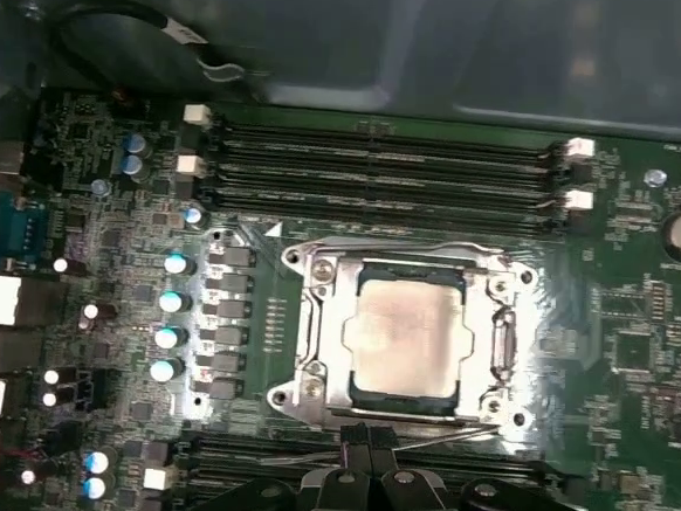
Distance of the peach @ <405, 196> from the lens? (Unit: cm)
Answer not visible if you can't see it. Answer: not visible
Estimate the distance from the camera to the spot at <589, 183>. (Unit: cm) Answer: 17.8
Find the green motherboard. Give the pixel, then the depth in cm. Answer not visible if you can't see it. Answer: <621, 335>, 18.7 cm
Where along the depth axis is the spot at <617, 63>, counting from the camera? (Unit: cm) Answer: 15.1
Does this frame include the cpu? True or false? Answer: true
